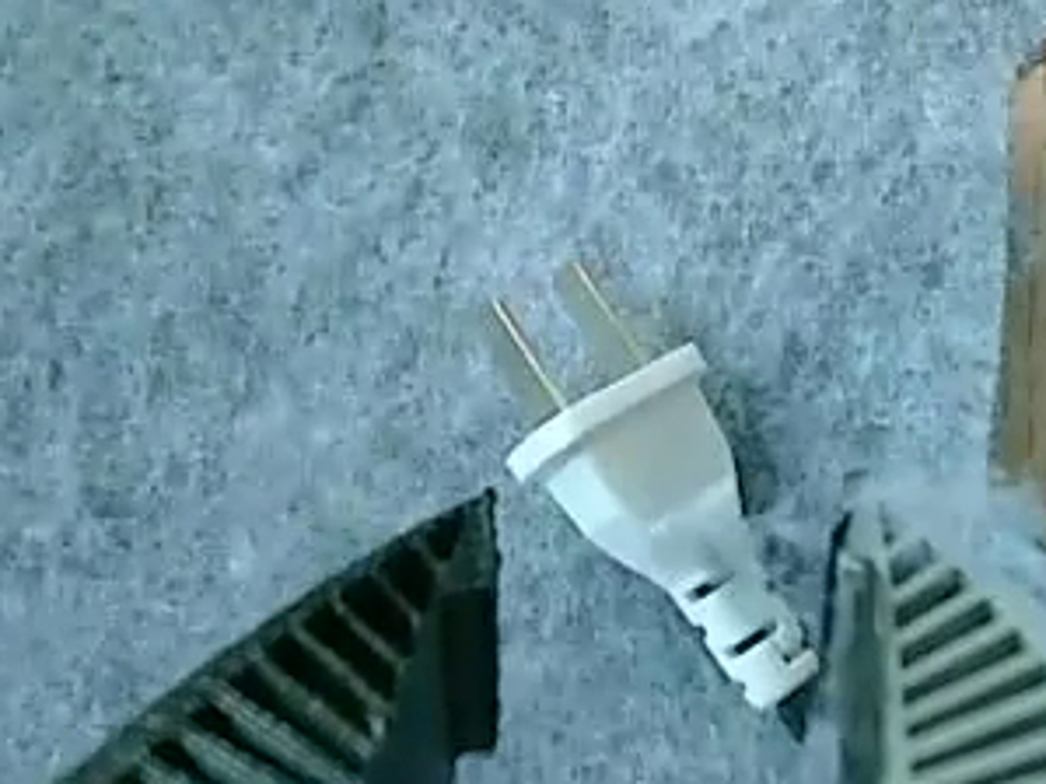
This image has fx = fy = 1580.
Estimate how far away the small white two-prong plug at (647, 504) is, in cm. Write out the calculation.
True span ≈ 1.9 cm
Edges: (602, 551), (721, 428)
Apparent span = √((721 − 602)² + (551 − 428)²) = 171 px
Depth = focal length × true span / apparent span = 1580 × 1.9 / 171 = 17.6 cm
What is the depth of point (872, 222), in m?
0.185
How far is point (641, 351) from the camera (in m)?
0.185
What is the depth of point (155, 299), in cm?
19.9
